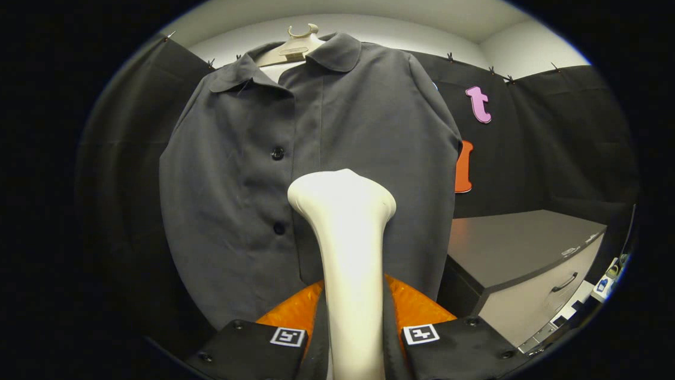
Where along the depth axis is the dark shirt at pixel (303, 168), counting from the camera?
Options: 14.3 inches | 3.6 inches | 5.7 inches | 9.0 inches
9.0 inches
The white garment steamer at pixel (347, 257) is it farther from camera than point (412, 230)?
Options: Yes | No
No
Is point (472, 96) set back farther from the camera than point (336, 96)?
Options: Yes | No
Yes
